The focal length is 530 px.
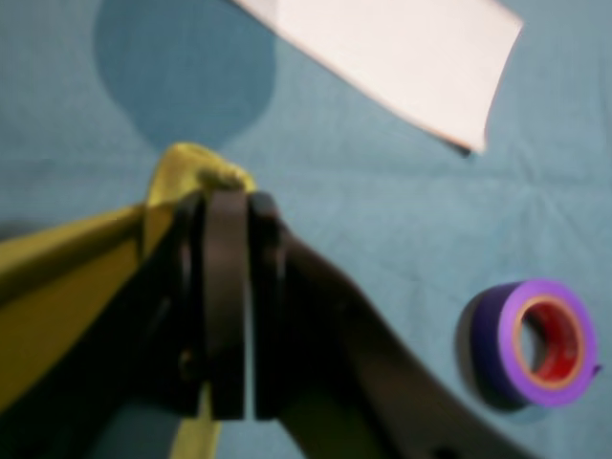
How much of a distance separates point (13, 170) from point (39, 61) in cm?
3.7

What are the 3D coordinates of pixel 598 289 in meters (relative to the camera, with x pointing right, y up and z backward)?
(0.133, -0.028, -0.258)

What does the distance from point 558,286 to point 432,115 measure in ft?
0.28

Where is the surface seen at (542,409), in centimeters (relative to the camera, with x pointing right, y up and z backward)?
(9.8, -7.6, -23.1)

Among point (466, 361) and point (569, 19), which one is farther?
point (569, 19)

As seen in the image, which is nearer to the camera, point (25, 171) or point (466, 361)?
point (25, 171)

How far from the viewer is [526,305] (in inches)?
8.51

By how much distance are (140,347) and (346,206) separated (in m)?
0.14

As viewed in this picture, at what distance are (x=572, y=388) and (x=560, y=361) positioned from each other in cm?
1.2

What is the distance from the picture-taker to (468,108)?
23.9 cm

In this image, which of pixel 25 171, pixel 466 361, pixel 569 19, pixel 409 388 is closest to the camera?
pixel 409 388

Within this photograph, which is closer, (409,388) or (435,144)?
(409,388)

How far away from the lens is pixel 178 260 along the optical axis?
9.0cm

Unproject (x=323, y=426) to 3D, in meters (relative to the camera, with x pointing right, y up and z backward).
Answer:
(0.002, -0.030, -0.079)

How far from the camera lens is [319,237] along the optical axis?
19.4 centimetres

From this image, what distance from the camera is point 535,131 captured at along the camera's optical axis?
0.841 ft

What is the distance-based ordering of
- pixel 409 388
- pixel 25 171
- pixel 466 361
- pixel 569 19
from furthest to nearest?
1. pixel 569 19
2. pixel 466 361
3. pixel 25 171
4. pixel 409 388

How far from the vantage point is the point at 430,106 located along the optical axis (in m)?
0.23

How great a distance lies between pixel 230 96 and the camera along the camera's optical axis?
0.615ft

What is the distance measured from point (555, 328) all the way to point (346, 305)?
0.579 ft

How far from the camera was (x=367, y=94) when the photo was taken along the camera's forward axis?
0.711 feet

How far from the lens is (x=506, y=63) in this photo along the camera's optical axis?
25.5cm

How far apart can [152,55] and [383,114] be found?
0.09m
